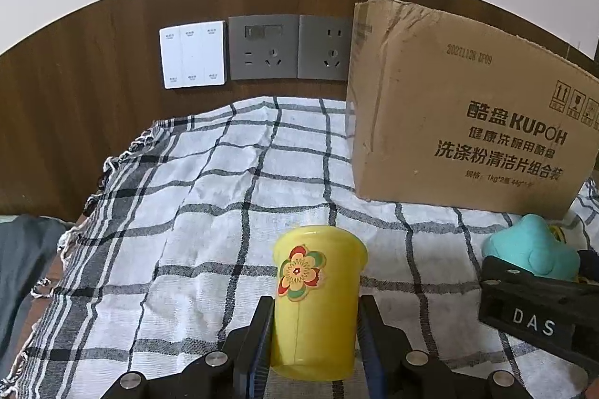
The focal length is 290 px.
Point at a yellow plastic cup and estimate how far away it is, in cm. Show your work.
Pixel: (320, 262)
Edge pixels: (275, 302), (357, 304)
Span in pixels = sqrt((357 - 275)**2 + (304 - 302)**2) = 82 px
Real span ~ 3.0 cm
Distance = focal length * real span / span in pixels = 290 * 3.0 / 82 = 10.6 cm
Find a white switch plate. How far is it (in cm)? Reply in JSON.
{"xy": [190, 49], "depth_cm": 28.7}
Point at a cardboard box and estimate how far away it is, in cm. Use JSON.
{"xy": [463, 114], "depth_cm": 16.9}
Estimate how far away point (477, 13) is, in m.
0.257
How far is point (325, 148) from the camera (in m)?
0.283
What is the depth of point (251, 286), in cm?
16.6
